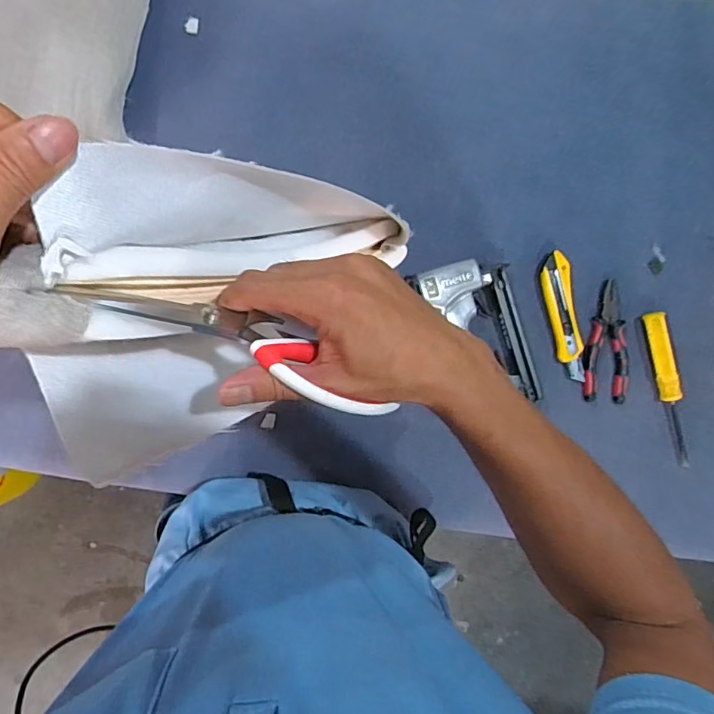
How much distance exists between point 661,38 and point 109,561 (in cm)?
157.9

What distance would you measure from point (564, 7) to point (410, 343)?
0.716m

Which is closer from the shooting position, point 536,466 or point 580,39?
point 536,466

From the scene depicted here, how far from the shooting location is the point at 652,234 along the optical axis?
0.672m

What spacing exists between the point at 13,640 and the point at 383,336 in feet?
5.109

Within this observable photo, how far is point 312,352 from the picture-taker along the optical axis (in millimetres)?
282

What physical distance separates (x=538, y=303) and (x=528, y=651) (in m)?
1.068

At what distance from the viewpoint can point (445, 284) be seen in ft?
1.998

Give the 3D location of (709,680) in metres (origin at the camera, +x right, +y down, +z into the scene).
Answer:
(0.186, 0.171, 0.269)

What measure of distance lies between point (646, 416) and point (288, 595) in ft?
1.751

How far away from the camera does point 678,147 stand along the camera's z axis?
0.702 meters

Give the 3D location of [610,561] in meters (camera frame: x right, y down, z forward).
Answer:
(0.149, 0.121, 0.299)

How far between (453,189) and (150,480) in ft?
1.747

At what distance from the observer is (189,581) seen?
387 mm

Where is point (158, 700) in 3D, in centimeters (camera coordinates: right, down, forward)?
(-10.1, 17.4, 25.3)

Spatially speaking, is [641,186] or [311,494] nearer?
[311,494]

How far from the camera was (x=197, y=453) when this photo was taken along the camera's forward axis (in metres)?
0.615

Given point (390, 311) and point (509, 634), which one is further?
point (509, 634)

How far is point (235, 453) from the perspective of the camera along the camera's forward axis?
61.8cm

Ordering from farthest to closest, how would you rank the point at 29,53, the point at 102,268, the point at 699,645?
the point at 29,53 > the point at 699,645 > the point at 102,268

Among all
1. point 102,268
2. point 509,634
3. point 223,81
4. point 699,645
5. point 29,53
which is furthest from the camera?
point 509,634

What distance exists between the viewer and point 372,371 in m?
0.264

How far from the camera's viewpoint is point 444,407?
0.907 ft
